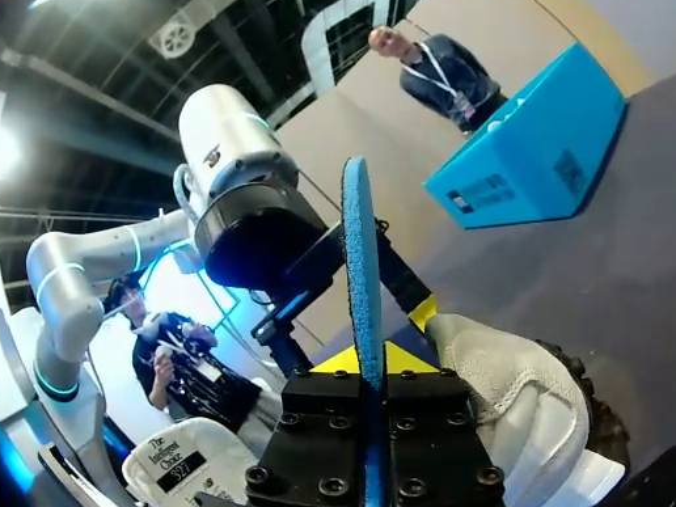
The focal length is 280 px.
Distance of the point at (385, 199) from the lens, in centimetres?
Around 179.8 centimetres

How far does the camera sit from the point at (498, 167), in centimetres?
Around 29.9 centimetres

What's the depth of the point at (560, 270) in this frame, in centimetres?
Around 20.4 centimetres

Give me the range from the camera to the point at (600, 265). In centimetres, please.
Around 15.4 centimetres

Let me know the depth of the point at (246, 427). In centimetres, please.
Around 110.0 centimetres

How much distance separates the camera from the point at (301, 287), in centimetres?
Around 19.9 centimetres

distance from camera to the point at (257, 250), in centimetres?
Around 16.5 centimetres

